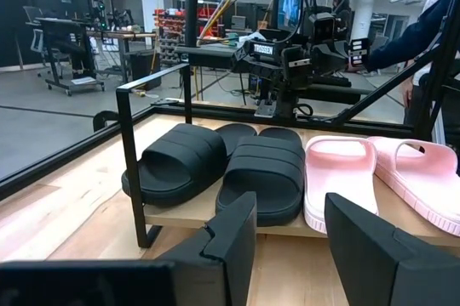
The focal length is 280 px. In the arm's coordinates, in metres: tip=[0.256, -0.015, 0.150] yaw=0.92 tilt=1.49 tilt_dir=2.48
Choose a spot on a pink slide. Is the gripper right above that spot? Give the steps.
Pink slide: pixel (418, 173)
Going straight down, the gripper lands: below the picture
Error right in the picture ≈ 0.222 m
Error up in the picture ≈ 0.263 m
Picture right, in the arm's axes = (cos(yaw), sin(yaw)) = (cos(0.92), sin(0.92)) = (0.606, 0.796)
Picture up, in the arm's axes = (-sin(yaw), cos(yaw)) = (-0.796, 0.606)
Move = error right × picture right + error up × picture up = 0.222 × (0.606, 0.796) + 0.263 × (-0.796, 0.606) = (-0.075, 0.336) m
Goal = tip + move = (0.256, -0.015) + (-0.075, 0.336) = (0.181, 0.321) m
Distance to move = √((-0.075)² + 0.336²) = 0.344 m
Lined up (within 0.02 m)? 0.344 ≥ 0.02, so no
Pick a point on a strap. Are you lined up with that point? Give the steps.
Strap: pixel (244, 164)
Going straight down, the gripper lands: below the picture
Error right in the picture ≈ -0.031 m
Error up in the picture ≈ 0.190 m
Picture right, in the arm's axes = (cos(yaw), sin(yaw)) = (cos(0.92), sin(0.92)) = (0.606, 0.796)
Picture up, in the arm's axes = (-sin(yaw), cos(yaw)) = (-0.796, 0.606)
Move = error right × picture right + error up × picture up = -0.031 × (0.606, 0.796) + 0.190 × (-0.796, 0.606) = (-0.170, 0.090) m
Goal = tip + move = (0.256, -0.015) + (-0.170, 0.090) = (0.086, 0.075) m
Distance to move = √((-0.170)² + 0.090²) = 0.192 m
Lined up (within 0.02 m)? 0.192 ≥ 0.02, so no
